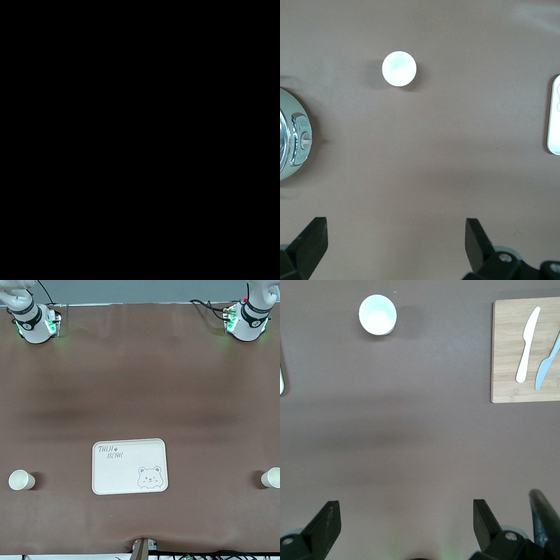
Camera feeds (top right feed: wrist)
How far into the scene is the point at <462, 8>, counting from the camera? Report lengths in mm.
Approximately 604 millimeters.
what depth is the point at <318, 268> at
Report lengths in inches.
25.4 inches, roughly.
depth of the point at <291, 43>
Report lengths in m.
Estimated at 0.576 meters.
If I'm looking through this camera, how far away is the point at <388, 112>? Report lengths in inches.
Roughly 24.2 inches.
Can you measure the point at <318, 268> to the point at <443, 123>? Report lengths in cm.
Just about 53.6 centimeters.
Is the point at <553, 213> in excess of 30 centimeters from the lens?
Yes.
